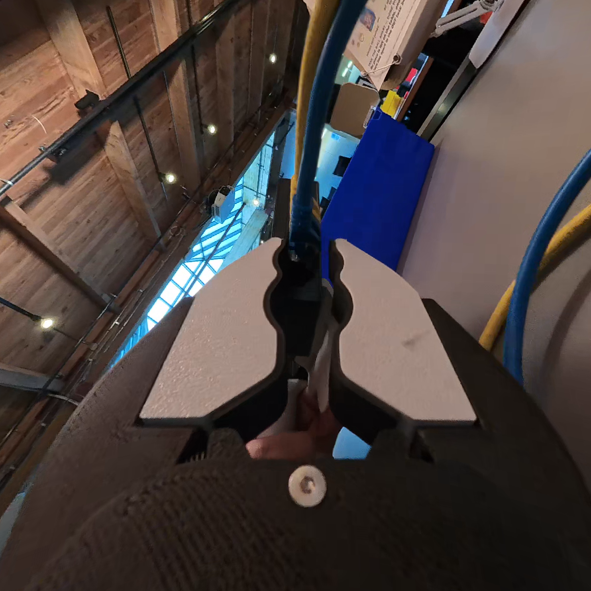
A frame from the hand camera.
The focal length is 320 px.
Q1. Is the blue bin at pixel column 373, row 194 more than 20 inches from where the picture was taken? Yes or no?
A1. no

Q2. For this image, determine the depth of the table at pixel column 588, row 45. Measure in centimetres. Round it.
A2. approx. 17 centimetres

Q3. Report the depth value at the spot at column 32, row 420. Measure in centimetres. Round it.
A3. approx. 459 centimetres

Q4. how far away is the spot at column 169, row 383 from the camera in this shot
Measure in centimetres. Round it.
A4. approx. 7 centimetres

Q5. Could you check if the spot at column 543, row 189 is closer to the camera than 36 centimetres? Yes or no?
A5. yes

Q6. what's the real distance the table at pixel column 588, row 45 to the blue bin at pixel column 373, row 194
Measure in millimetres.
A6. approx. 229 millimetres

